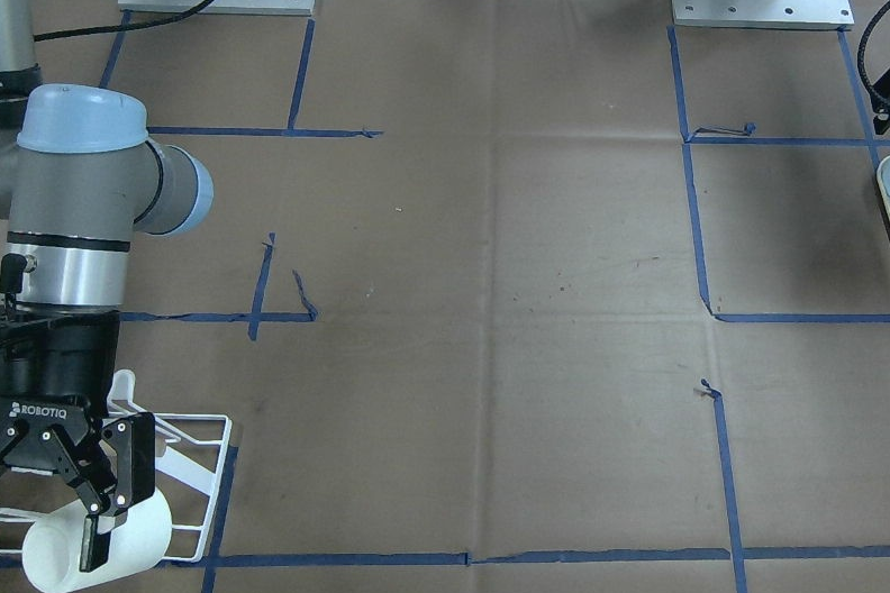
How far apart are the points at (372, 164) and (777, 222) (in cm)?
49.1
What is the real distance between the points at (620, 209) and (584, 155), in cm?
8.3
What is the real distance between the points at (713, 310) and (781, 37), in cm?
43.1
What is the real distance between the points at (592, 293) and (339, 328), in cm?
27.7
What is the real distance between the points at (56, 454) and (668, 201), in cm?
65.0
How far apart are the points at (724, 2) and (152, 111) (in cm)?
76.0
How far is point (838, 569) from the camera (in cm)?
74.4
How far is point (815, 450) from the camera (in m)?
0.799
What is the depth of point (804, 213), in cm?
94.0
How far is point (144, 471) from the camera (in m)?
0.535
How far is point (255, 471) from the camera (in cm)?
76.5
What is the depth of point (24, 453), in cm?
52.7
